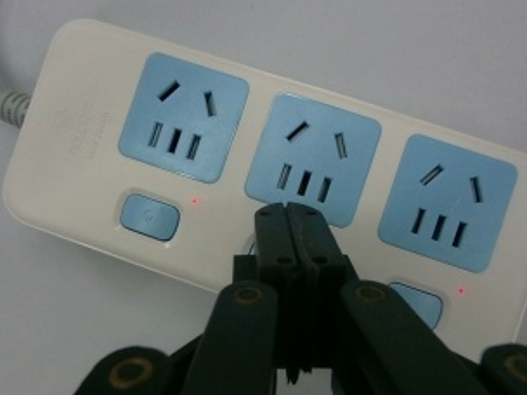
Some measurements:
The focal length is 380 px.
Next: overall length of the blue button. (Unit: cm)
1.9 centimeters
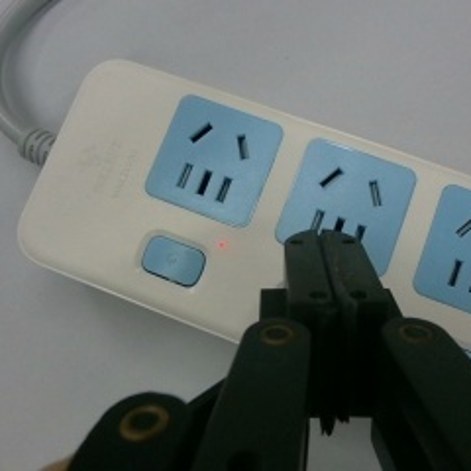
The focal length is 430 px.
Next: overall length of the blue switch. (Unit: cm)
1.8 centimeters
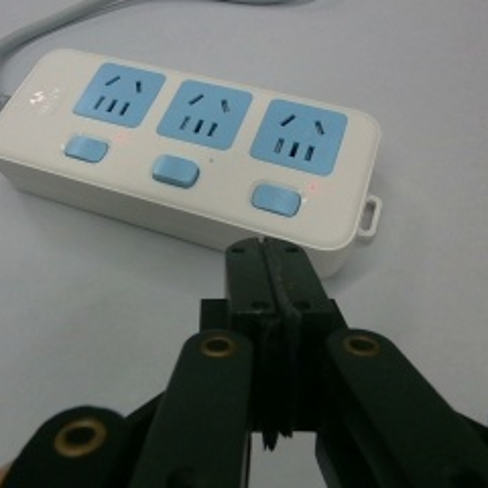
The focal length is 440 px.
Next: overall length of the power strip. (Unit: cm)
17.5 centimeters
